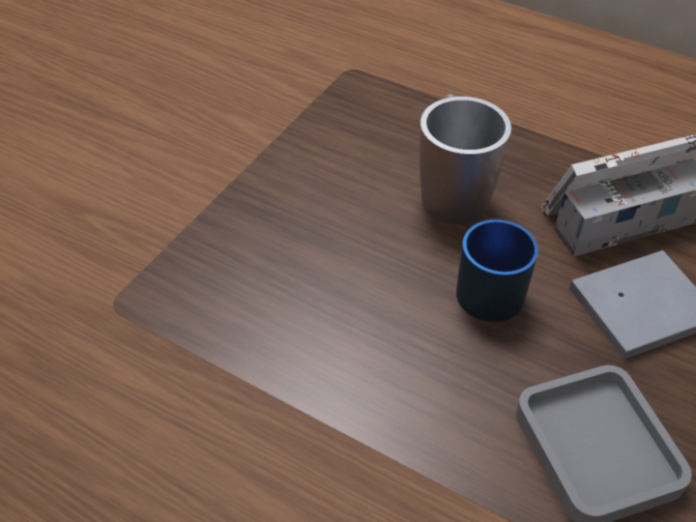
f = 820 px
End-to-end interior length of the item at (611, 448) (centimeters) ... 9.9
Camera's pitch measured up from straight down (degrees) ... 42
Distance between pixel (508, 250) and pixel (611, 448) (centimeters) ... 19.1
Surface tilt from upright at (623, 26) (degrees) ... 0
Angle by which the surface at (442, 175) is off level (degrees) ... 86
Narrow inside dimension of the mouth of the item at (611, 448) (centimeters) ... 8.3
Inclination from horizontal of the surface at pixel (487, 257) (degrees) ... 89
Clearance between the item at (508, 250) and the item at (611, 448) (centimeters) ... 7.8
